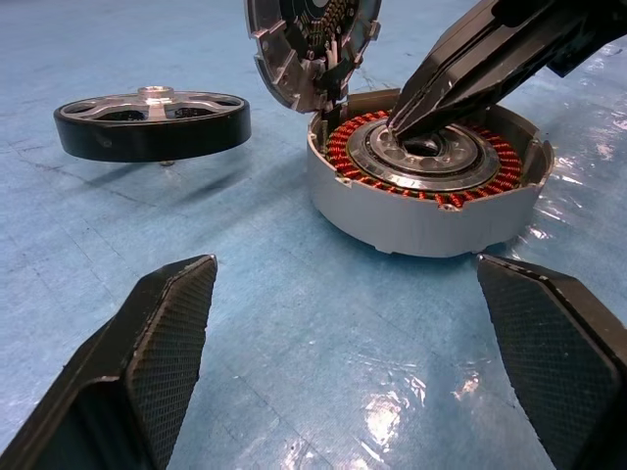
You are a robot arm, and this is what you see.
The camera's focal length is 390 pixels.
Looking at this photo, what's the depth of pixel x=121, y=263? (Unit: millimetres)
139 millimetres
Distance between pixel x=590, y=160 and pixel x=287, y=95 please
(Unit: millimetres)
166 millimetres
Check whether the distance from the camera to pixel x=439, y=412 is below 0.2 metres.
yep
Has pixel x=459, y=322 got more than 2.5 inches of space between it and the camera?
yep
